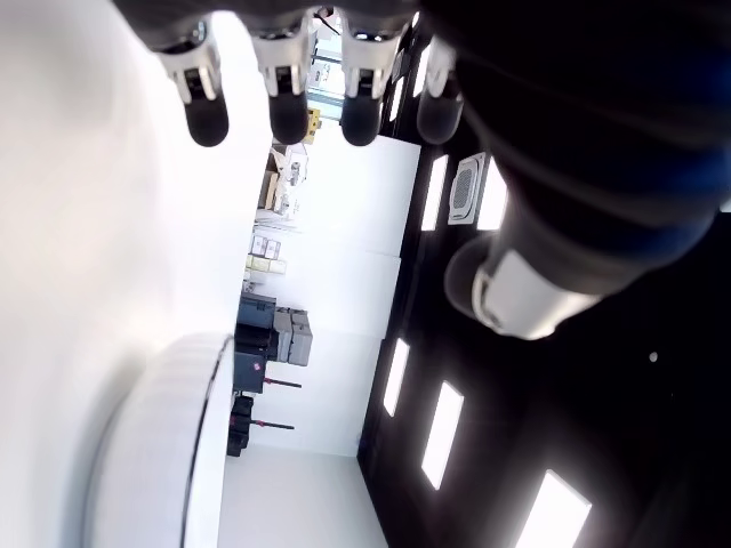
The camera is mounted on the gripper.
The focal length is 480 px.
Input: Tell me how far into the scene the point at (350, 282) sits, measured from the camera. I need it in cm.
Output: roughly 385.2 centimetres
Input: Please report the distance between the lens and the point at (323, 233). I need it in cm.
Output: roughly 376.4 centimetres
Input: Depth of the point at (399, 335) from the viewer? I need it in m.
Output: roughly 3.898 metres
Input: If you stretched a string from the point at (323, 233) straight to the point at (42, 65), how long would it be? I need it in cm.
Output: roughly 372.1 centimetres
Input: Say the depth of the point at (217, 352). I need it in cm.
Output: roughly 14.3 centimetres
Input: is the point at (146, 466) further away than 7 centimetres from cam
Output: yes
